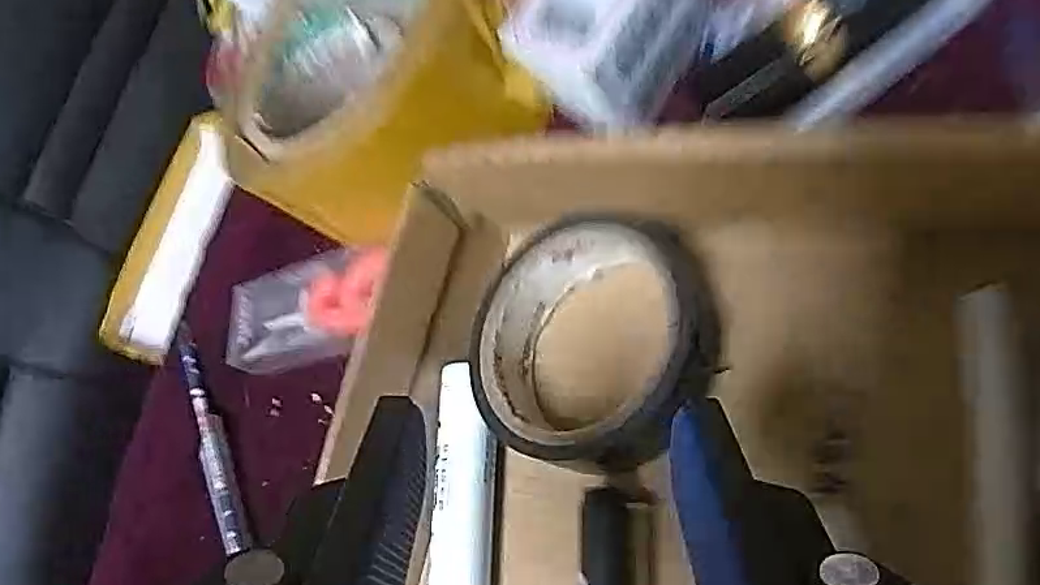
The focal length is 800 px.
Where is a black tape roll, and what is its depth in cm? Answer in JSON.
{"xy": [550, 274], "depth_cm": 19.1}
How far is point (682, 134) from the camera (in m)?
0.155
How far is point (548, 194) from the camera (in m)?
0.187
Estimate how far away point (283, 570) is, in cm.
7.8
